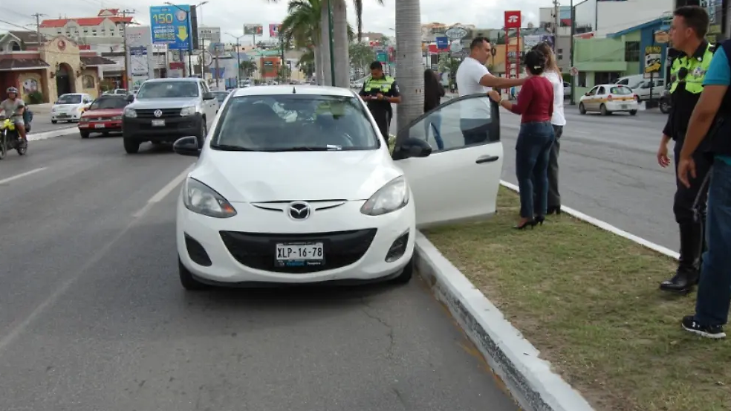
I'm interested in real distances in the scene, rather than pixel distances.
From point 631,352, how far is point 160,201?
7687 mm

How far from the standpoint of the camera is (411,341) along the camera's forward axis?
15.6 feet

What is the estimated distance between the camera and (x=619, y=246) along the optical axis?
6.37 meters

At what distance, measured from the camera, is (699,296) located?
13.5 feet

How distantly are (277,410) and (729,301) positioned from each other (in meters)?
2.52

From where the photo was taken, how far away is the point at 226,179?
544 centimetres

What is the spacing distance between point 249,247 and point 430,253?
185cm

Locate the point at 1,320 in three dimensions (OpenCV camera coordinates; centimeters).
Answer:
(-253, 80, 523)

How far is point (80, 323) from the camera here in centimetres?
513

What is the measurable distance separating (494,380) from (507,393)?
0.18 m

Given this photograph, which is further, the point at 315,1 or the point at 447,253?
the point at 315,1

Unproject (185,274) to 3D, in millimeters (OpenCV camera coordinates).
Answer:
(-1351, 518, 5594)

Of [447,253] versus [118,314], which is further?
[447,253]

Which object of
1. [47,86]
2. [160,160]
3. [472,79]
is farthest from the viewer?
[47,86]

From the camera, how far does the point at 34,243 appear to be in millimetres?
7716

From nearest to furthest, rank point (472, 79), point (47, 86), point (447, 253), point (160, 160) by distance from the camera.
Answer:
point (447, 253) < point (472, 79) < point (160, 160) < point (47, 86)

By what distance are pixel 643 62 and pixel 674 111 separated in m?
53.8

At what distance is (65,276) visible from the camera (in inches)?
251

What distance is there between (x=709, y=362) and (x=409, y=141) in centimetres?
328

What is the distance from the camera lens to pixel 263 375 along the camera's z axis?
4.22 meters

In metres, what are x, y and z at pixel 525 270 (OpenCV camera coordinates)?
(1.23, 0.50, 5.70)

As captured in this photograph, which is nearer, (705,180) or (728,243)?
(728,243)

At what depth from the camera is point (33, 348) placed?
467 cm
